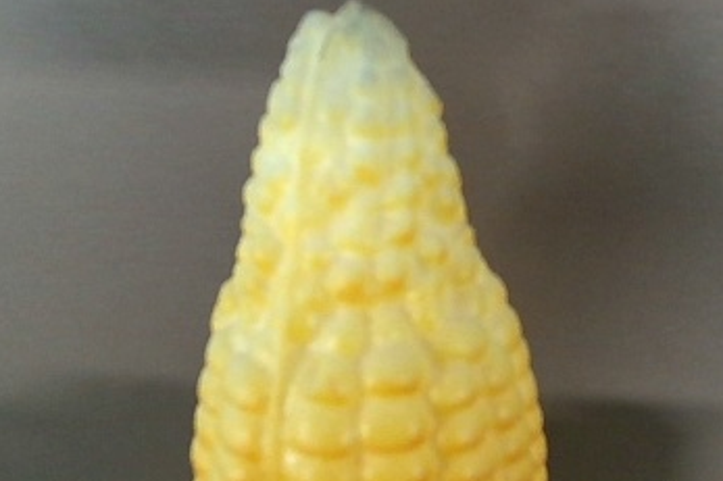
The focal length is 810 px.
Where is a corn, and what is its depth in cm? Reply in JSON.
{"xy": [369, 450], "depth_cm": 8.4}
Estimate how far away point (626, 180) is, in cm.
12.7
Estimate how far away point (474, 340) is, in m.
0.090
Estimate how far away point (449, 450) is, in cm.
8.7
